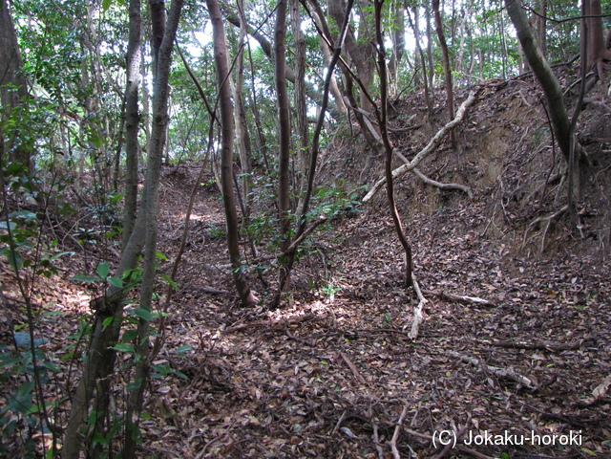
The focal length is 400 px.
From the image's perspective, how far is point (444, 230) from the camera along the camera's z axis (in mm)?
6680

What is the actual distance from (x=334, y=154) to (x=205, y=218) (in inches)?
150

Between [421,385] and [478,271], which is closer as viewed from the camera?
[421,385]

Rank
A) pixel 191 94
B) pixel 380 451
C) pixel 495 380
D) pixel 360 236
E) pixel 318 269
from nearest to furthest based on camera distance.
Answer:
pixel 380 451 → pixel 495 380 → pixel 318 269 → pixel 360 236 → pixel 191 94

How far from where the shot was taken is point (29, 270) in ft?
14.1

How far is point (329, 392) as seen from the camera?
3096 millimetres

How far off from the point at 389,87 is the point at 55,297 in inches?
367

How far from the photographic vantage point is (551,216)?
5203 mm

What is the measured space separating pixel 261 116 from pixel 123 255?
47.3 feet

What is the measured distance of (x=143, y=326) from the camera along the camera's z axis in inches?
67.9

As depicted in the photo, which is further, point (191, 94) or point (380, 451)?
point (191, 94)

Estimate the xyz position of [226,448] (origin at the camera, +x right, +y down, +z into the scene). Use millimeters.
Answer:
(-477, 1327, 2412)

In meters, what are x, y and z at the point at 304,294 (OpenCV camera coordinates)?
(-0.02, 0.82, 5.09)

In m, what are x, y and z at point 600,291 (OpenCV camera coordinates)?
(3.15, 0.66, 4.25)

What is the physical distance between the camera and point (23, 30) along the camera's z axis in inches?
357

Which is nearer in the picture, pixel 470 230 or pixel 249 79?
pixel 470 230

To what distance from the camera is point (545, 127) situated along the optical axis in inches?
244

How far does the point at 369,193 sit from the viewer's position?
576cm

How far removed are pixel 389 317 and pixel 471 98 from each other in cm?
541

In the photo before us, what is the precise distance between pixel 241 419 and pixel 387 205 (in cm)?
606

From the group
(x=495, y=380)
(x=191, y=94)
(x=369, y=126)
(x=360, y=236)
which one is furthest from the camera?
(x=191, y=94)

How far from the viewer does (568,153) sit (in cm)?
515

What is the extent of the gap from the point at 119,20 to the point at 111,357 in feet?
34.7
